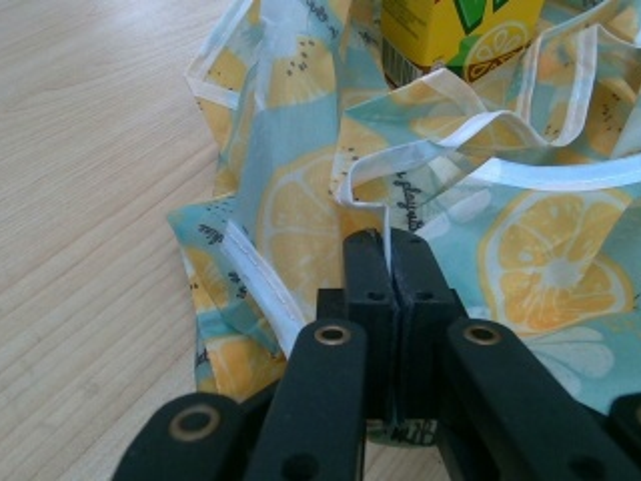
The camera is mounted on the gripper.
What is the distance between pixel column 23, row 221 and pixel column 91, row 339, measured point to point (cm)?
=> 7.2
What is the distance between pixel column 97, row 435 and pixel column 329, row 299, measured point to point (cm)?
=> 10.3
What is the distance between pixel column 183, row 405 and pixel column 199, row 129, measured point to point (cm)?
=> 18.2
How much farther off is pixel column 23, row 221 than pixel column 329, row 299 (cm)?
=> 10.0
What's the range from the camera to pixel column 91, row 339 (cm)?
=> 16.1
